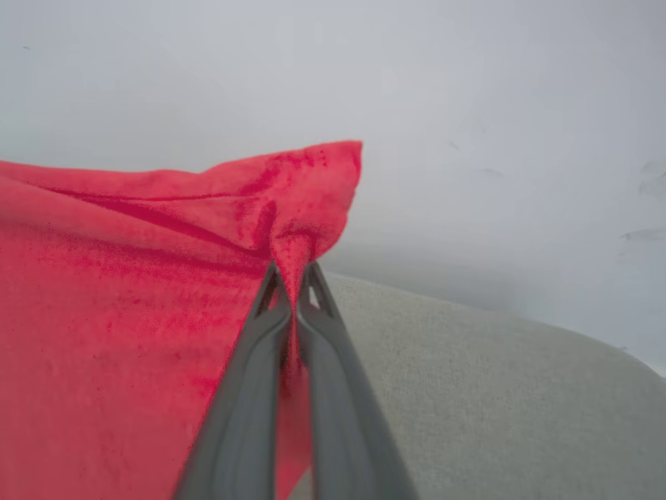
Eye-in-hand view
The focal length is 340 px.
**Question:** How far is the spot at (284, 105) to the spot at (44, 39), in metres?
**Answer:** 0.341 metres

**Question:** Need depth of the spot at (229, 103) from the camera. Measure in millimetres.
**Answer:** 429 millimetres

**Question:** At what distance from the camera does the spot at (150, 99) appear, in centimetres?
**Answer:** 44.2 centimetres

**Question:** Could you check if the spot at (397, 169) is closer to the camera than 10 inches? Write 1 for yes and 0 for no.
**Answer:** 0

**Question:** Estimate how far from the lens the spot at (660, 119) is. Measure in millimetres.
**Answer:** 365 millimetres

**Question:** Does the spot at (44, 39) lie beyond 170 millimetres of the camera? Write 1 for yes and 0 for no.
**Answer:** 1

